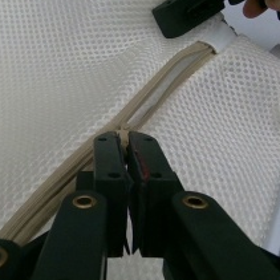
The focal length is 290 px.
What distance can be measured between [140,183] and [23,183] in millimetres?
76

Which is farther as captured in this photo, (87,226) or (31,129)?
(31,129)

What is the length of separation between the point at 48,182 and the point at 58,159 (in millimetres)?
21

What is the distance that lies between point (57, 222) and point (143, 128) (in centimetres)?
10.7

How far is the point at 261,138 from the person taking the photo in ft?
0.648

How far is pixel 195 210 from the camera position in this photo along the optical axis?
7.1cm

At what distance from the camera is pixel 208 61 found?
0.201 meters

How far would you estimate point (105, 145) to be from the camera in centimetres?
9.9

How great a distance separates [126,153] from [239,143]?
0.342 feet

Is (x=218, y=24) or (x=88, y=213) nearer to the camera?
(x=88, y=213)

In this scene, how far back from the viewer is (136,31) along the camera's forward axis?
0.213 metres

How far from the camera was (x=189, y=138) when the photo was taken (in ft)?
0.568

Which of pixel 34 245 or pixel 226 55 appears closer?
pixel 34 245

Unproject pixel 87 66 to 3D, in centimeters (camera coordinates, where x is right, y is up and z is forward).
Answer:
(-3.9, 5.4, 20.8)

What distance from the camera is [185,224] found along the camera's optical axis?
0.065 meters

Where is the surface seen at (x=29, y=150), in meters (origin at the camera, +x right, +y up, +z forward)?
(-0.063, -0.006, 0.158)

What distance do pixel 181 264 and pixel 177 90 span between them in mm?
131

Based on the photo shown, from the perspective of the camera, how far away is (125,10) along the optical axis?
0.210 meters

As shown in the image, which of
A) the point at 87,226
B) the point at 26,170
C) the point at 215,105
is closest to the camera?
the point at 87,226

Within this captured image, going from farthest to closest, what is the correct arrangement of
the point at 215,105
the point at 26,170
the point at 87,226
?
the point at 215,105
the point at 26,170
the point at 87,226

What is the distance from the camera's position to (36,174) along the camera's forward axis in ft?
0.443

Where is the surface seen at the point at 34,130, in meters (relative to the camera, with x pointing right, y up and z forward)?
(-0.066, 0.006, 0.171)

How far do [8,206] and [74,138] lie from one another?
2.01 inches
